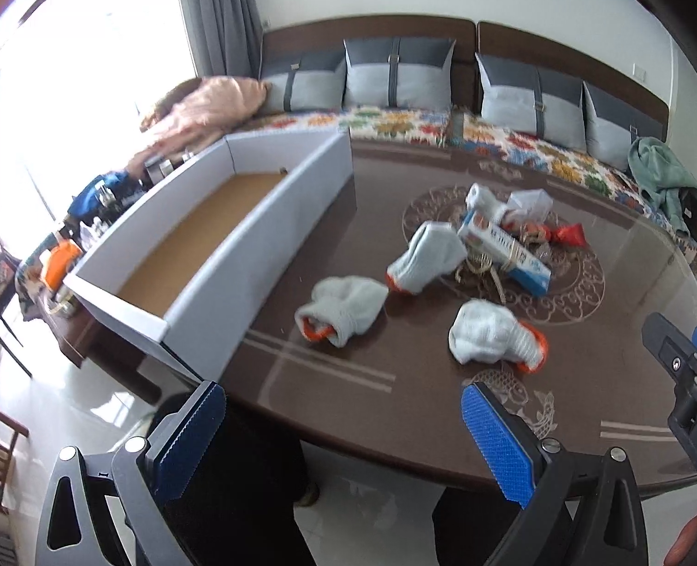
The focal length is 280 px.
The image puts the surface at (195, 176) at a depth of 51.5 cm.
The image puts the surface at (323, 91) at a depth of 124.7 cm.
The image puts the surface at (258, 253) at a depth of 31.3 cm.
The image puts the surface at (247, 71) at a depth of 141.3 cm.
